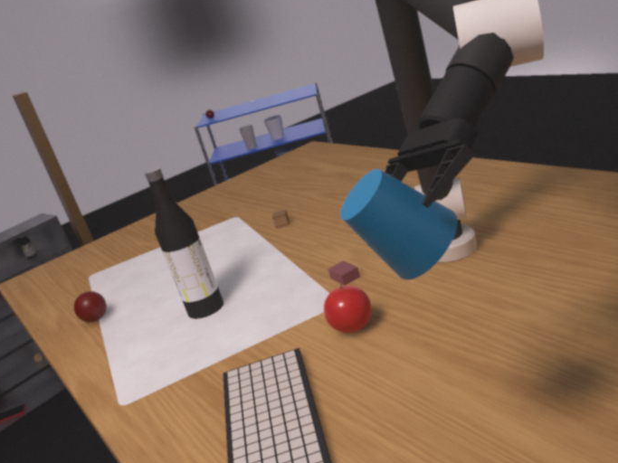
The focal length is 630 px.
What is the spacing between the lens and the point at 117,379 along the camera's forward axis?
3.676ft

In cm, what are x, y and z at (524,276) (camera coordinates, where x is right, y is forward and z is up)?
(36.5, 106.3, -7.6)

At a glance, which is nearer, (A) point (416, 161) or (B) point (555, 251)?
(A) point (416, 161)

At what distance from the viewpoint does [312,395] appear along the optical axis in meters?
0.905

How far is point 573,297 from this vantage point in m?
0.968

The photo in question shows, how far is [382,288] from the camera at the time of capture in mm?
1160

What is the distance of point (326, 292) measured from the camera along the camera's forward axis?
3.945 ft

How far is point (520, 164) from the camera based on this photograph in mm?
1529

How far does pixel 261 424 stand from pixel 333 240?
0.614 meters

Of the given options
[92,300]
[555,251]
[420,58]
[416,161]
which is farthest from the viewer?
[92,300]

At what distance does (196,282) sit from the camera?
121.7cm

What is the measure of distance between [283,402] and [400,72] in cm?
53.9

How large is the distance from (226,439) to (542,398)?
1.383ft

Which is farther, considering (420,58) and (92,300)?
(92,300)

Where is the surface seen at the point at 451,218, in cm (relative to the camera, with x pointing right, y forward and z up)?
(14.0, 61.6, 1.3)

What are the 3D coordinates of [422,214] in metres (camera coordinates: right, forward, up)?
(0.107, 0.599, 0.016)

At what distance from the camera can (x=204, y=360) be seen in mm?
1099

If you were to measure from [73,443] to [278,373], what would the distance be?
6.182ft

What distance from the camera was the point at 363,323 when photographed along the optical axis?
1.026 metres

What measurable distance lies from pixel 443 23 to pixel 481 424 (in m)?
0.490

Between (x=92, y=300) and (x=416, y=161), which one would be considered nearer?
(x=416, y=161)

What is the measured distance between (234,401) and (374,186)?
0.479 m

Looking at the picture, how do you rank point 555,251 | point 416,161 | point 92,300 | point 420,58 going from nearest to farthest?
point 416,161, point 420,58, point 555,251, point 92,300
